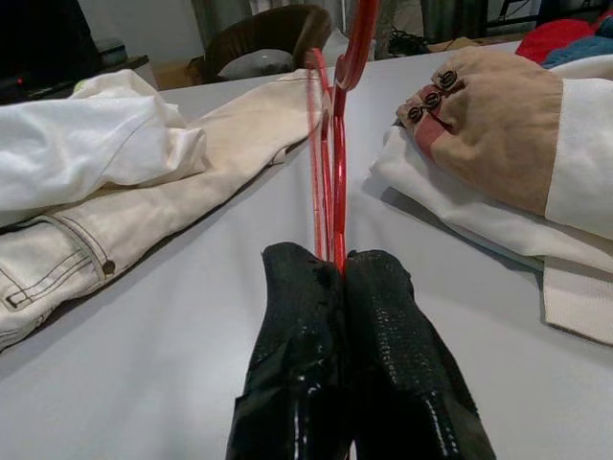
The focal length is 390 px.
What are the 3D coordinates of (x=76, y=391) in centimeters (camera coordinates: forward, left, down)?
(19.2, 11.6, 8.3)

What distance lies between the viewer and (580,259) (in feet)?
0.63

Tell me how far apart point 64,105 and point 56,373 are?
0.18 meters

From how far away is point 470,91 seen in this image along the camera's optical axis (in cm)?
22.4

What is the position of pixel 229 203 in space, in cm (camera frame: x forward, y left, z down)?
(33.4, 6.7, -2.0)

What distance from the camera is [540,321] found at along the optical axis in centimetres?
18.8

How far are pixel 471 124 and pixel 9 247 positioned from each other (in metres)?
0.28

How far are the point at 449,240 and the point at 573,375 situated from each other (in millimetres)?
104

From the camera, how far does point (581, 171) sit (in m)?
0.18

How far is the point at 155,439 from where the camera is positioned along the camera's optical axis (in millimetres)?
166

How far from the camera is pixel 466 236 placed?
247mm

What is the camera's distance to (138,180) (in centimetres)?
27.6

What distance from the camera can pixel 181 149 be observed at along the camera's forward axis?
0.975 feet

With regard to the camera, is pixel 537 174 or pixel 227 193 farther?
pixel 227 193

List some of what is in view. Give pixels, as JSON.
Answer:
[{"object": "red wire", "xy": [331, 163]}]

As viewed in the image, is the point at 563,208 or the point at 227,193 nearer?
the point at 563,208

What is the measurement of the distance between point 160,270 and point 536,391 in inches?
8.94
